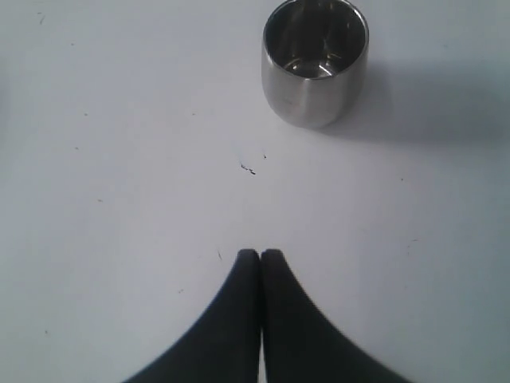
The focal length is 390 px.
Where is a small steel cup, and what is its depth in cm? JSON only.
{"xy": [315, 39], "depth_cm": 29.8}
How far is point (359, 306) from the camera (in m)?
0.262
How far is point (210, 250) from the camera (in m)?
0.285
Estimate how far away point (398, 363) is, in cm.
24.7
